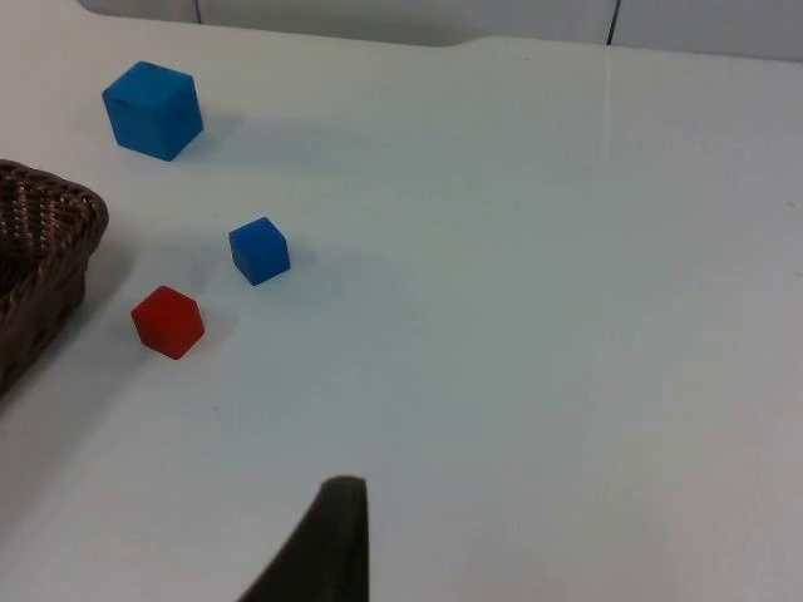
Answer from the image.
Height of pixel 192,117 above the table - 1.8 cm
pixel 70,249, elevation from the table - 7.0 cm
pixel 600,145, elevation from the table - 0.0 cm
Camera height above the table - 38.3 cm
